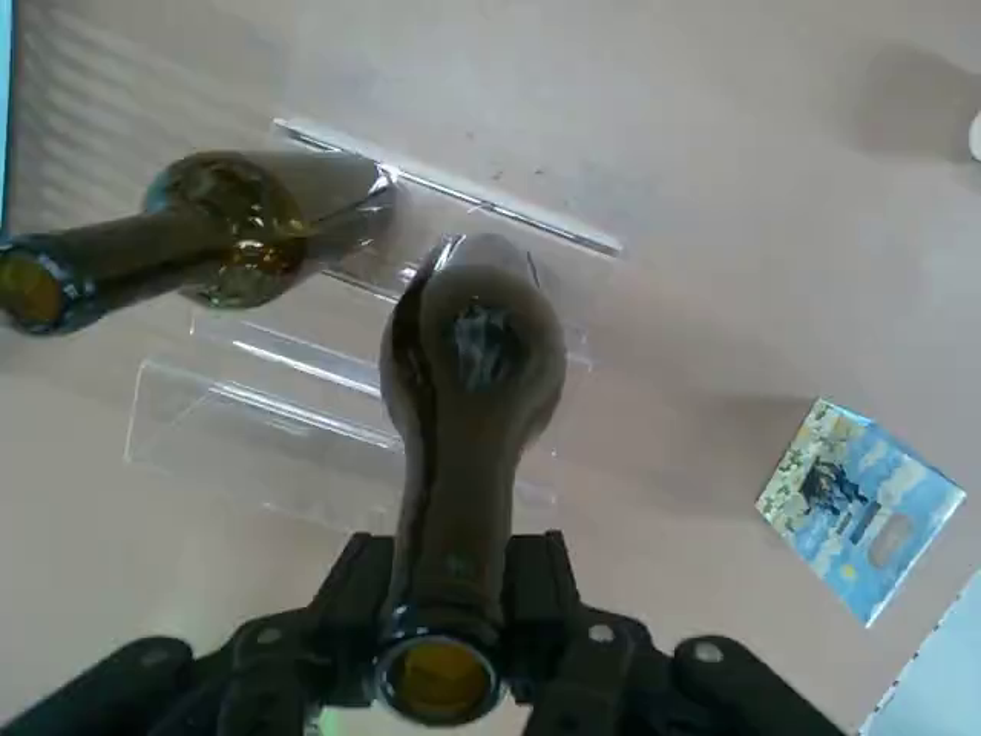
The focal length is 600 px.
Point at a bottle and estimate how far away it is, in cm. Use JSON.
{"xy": [233, 226], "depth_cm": 24.3}
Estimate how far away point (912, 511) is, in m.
0.418
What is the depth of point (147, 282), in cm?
19.3
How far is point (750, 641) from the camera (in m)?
0.622
